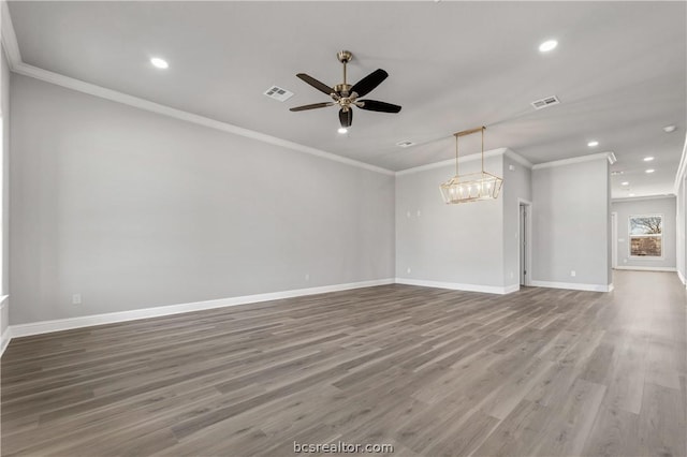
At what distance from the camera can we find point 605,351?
3.19 m

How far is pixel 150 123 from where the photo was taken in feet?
15.1

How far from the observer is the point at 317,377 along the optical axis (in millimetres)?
2553

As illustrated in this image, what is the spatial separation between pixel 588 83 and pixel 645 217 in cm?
1291

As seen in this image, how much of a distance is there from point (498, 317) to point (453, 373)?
7.95ft

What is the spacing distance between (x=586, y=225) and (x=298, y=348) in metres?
7.21

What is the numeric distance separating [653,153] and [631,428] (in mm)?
7770

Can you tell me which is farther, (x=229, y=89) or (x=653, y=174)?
(x=653, y=174)

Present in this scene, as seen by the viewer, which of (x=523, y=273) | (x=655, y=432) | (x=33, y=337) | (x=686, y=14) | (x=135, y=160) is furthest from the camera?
(x=523, y=273)

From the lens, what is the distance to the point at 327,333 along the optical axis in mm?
3793

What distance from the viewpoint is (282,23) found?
9.50 ft

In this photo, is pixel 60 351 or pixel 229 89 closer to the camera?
pixel 60 351

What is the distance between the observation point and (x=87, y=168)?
408 cm

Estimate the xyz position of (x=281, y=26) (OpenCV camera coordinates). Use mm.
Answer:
(-575, -1884, 2939)

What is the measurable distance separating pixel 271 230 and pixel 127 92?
9.70ft

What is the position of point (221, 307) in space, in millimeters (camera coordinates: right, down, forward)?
(-1998, 1294, 5176)

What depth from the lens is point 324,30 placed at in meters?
2.98

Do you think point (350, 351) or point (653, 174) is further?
point (653, 174)

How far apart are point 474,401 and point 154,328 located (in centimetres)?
369

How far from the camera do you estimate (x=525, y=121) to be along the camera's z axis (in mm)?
5145

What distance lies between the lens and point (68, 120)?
3971 millimetres

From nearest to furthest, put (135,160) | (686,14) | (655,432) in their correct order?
(655,432)
(686,14)
(135,160)

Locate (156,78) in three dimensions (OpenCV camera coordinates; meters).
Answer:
(-2.32, -1.86, 3.92)
